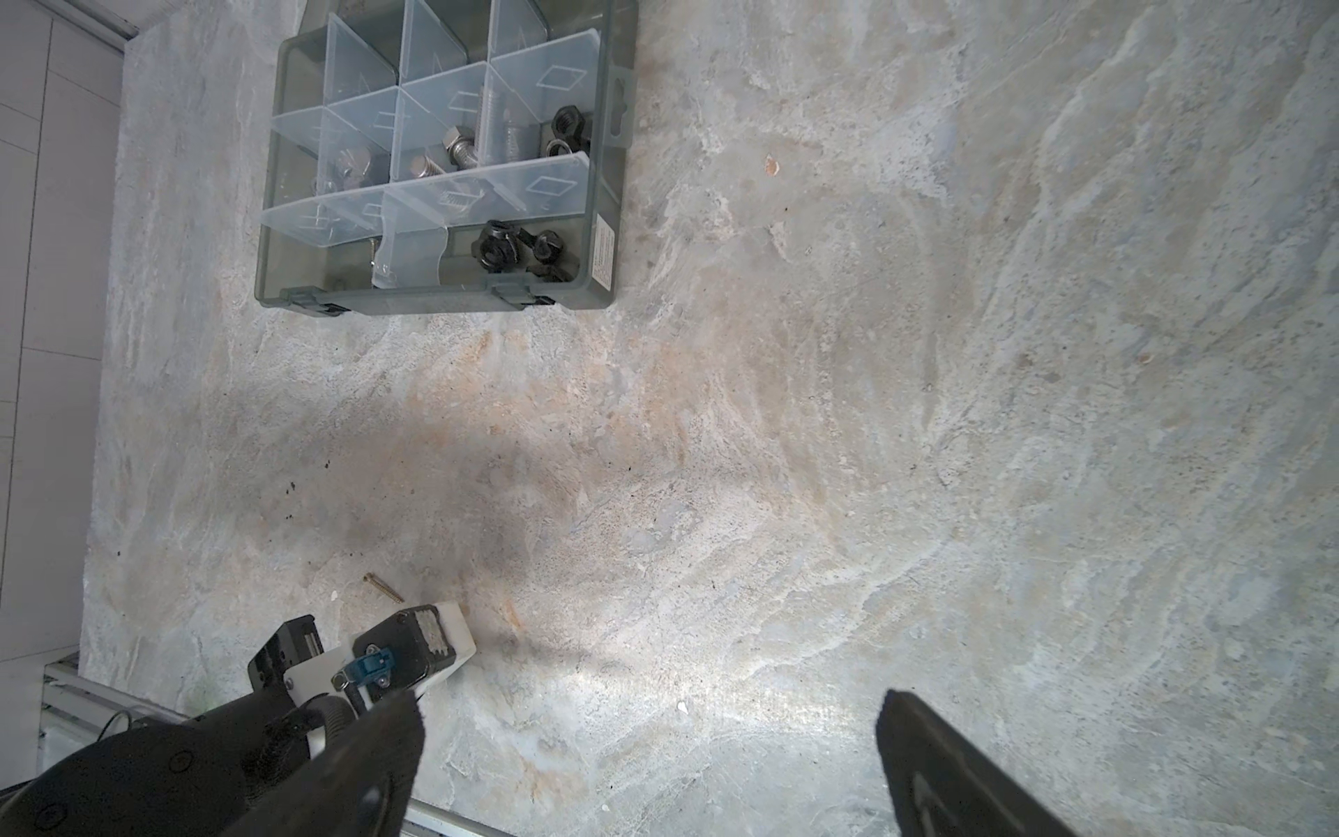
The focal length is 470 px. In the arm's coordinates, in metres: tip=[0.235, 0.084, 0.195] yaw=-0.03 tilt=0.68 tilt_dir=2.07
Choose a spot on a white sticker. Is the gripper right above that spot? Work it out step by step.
White sticker: at (602, 251)
Spot straight below the gripper: (765, 577)
Error right in the picture ≈ -0.084 m
Error up in the picture ≈ 0.180 m
Picture right, in the arm's axes = (cos(yaw), sin(yaw)) = (cos(-0.03), sin(-0.03)) = (1.000, -0.030)
Picture up, in the arm's axes = (-sin(yaw), cos(yaw)) = (0.030, 1.000)
Move = error right × picture right + error up × picture up = -0.084 × (1.000, -0.030) + 0.180 × (0.030, 1.000) = (-0.079, 0.183) m
New position = tip + move = (0.235, 0.084) + (-0.079, 0.183) = (0.156, 0.267) m
Length of the move = √((-0.079)² + 0.183²) = 0.199 m
Lined up (within 0.02 m)? 0.199 ≥ 0.02, so no
